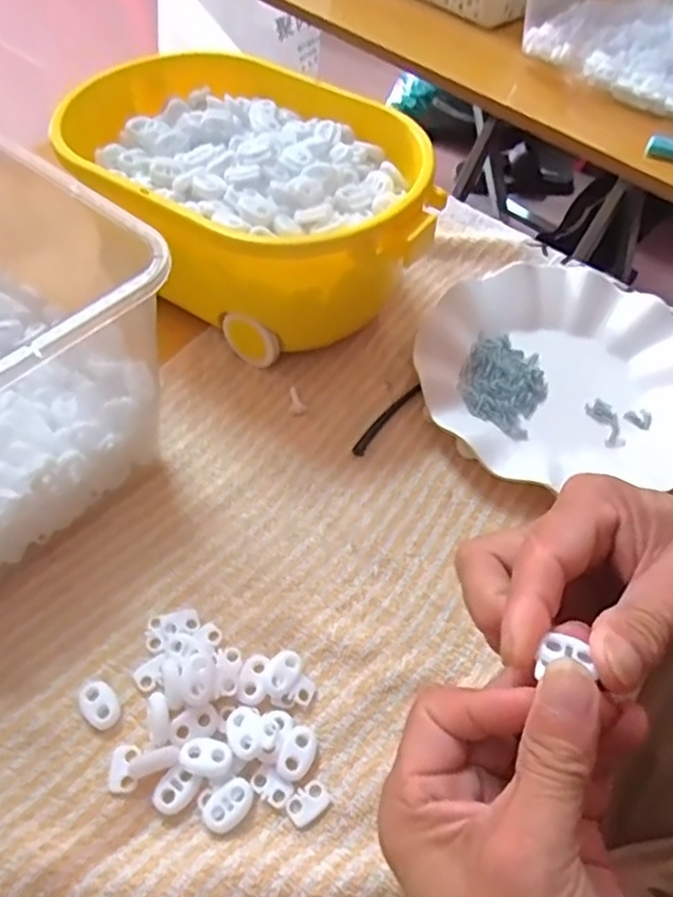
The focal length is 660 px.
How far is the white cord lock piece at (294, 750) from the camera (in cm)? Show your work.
Edge pixels: (307, 726), (287, 781)
Physical span: about 2.5 cm
Span in the image = sqrt((307 - 287)^2 + (781 - 726)^2) = 59 px
Depth = focal length * physical span / span in the image = 660 * 2.5 / 59 = 28.0 cm
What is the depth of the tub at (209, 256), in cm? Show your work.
Edge pixels: (76, 86), (376, 316)
Physical span: about 24.8 cm
Span in the image = sqrt((376 - 76)^2 + (316 - 86)^2) = 378 px
Depth = focal length * physical span / span in the image = 660 * 24.8 / 378 = 43.3 cm
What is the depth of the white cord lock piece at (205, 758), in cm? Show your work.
Edge pixels: (178, 758), (233, 758)
Physical span: about 2.3 cm
Span in the image = 233 - 178 = 55 px
Depth = focal length * physical span / span in the image = 660 * 2.3 / 55 = 27.6 cm
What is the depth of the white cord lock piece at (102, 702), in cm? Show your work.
Edge pixels: (100, 680), (100, 731)
Physical span: about 2.3 cm
Span in the image = 731 - 680 = 51 px
Depth = focal length * physical span / span in the image = 660 * 2.3 / 51 = 29.8 cm
